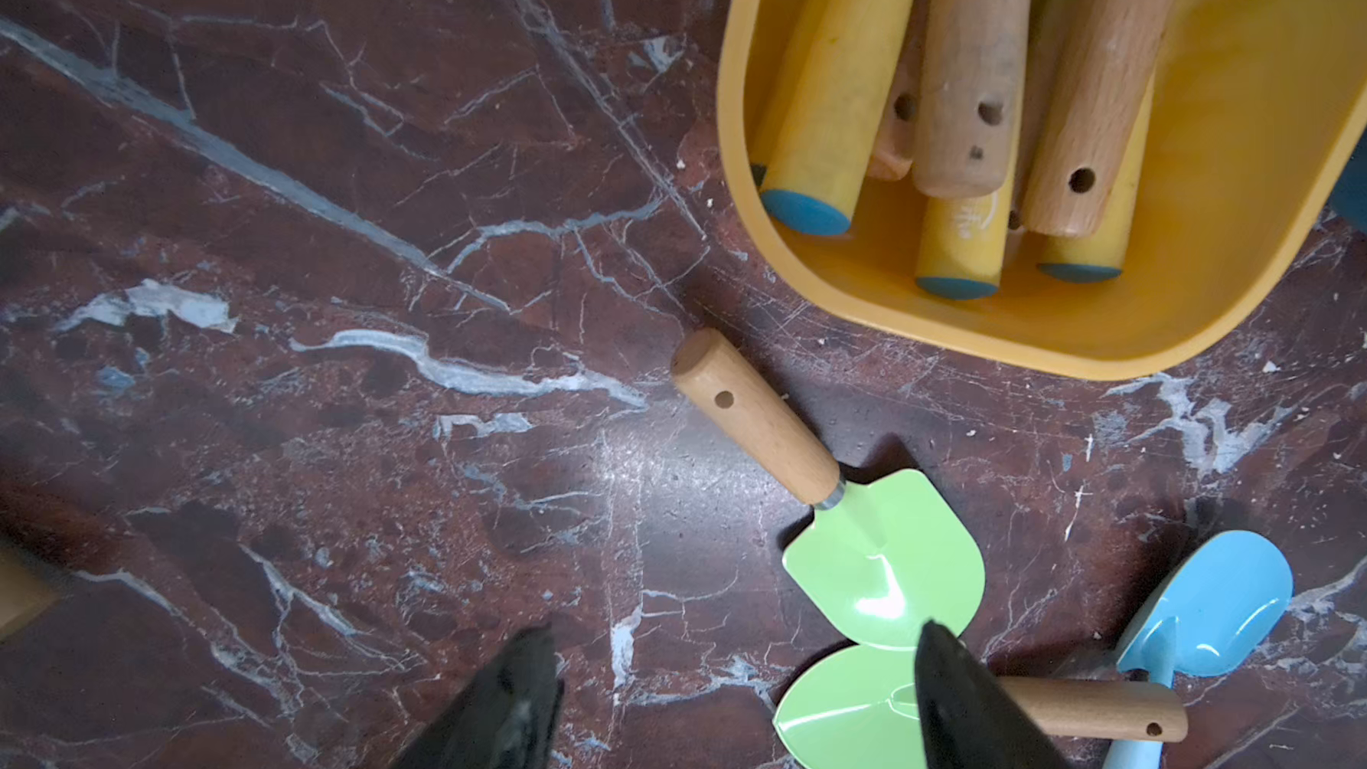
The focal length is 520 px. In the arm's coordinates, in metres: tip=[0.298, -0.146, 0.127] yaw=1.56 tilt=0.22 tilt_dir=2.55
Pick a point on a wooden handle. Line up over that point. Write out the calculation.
Wooden handle: pixel (716, 377)
Where the gripper would land: (697, 407)
Error right in the image: about 0.005 m
Error up in the image: about 0.024 m
Image right, in the arm's axes = (cos(yaw), sin(yaw)) = (cos(1.56), sin(1.56)) = (0.011, 1.000)
Image up, in the arm's axes = (-sin(yaw), cos(yaw)) = (-1.000, 0.011)
Move = error right * image right + error up * image up = 0.005 * (0.011, 1.000) + 0.024 * (-1.000, 0.011) = (-0.024, 0.005) m
New position = tip + move = (0.298, -0.146) + (-0.024, 0.005) = (0.274, -0.141) m
Length of the move = sqrt((-0.024)^2 + 0.005^2) = 0.025 m
Lined up before the move (within 0.02 m)? 0.025 >= 0.02, so no
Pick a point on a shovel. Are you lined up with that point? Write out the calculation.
Shovel: pixel (885, 563)
Where the gripper would land: (697, 407)
Error right in the image: about 0.082 m
Error up in the image: about -0.069 m
Image right, in the arm's axes = (cos(yaw), sin(yaw)) = (cos(1.56), sin(1.56)) = (0.011, 1.000)
Image up, in the arm's axes = (-sin(yaw), cos(yaw)) = (-1.000, 0.011)
Move = error right * image right + error up * image up = 0.082 * (0.011, 1.000) + (-0.069) * (-1.000, 0.011) = (0.070, 0.081) m
New position = tip + move = (0.298, -0.146) + (0.070, 0.081) = (0.368, -0.065) m
Length of the move = sqrt(0.070^2 + 0.081^2) = 0.107 m
Lined up (within 0.02 m)? 0.107 >= 0.02, so no
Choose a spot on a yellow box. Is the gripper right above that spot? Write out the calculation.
Yellow box: pixel (1298, 11)
Where the gripper would land: (697, 407)
Error right in the image: about 0.174 m
Error up in the image: about 0.125 m
Image right, in the arm's axes = (cos(yaw), sin(yaw)) = (cos(1.56), sin(1.56)) = (0.011, 1.000)
Image up, in the arm's axes = (-sin(yaw), cos(yaw)) = (-1.000, 0.011)
Move = error right * image right + error up * image up = 0.174 * (0.011, 1.000) + 0.125 * (-1.000, 0.011) = (-0.123, 0.175) m
New position = tip + move = (0.298, -0.146) + (-0.123, 0.175) = (0.175, 0.029) m
Length of the move = sqrt((-0.123)^2 + 0.175^2) = 0.214 m
Lined up (within 0.02 m)? 0.214 >= 0.02, so no
